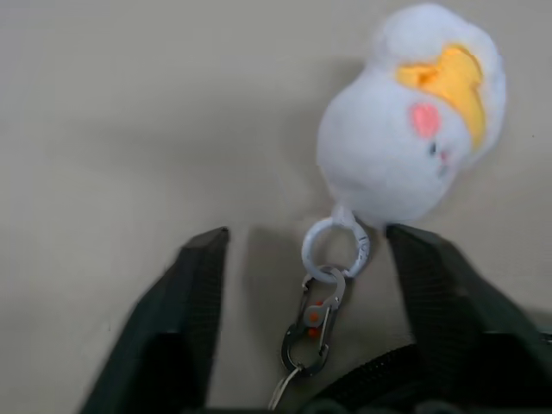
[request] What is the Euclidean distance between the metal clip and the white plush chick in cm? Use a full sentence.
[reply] The real-world distance between the metal clip and the white plush chick is approximately 6.3 cm.
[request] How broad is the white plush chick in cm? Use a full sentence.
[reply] The span of the white plush chick from edge to edge is 4.4 cm.
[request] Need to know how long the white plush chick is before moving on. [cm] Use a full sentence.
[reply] Judging from the image, the white plush chick is about 6.9 cm long.
